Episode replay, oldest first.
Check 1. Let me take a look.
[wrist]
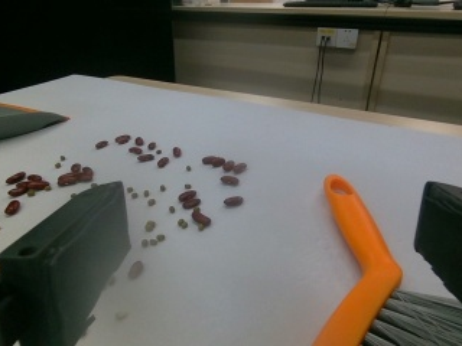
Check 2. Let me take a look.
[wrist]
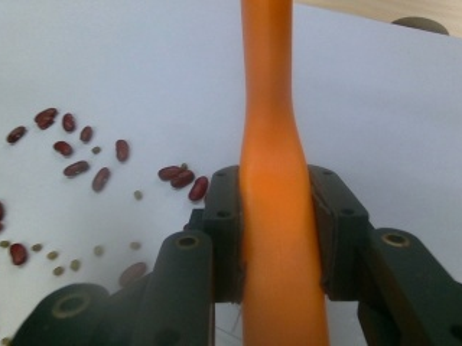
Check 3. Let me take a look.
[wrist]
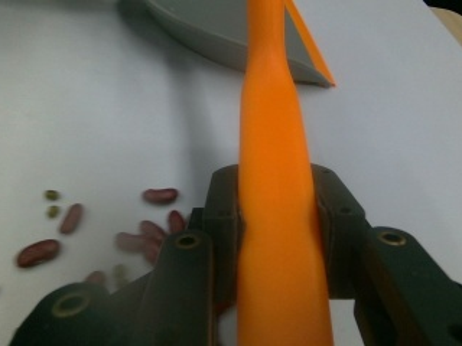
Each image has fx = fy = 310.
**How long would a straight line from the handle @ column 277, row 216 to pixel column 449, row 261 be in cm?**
14.0

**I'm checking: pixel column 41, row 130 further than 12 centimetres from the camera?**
Yes

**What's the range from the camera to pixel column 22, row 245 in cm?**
13.4

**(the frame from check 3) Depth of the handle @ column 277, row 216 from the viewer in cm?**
7.9

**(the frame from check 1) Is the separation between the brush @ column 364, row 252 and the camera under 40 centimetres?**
Yes

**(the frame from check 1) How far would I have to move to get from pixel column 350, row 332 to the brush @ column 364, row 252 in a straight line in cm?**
5.6

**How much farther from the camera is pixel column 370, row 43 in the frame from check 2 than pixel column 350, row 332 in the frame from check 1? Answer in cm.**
7.8

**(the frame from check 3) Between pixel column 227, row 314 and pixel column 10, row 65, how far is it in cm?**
19.1

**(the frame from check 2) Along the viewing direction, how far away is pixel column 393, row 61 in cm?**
21.2

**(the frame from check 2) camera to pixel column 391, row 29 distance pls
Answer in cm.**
22.7

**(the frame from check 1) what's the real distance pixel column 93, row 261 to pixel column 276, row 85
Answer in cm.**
156.7

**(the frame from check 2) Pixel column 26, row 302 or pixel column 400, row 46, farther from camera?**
pixel column 400, row 46

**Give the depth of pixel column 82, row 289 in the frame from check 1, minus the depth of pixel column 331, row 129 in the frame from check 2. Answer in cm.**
-12.5

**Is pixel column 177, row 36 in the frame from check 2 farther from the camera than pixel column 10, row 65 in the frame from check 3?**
Yes

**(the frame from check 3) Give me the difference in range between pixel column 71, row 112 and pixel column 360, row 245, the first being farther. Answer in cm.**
10.6

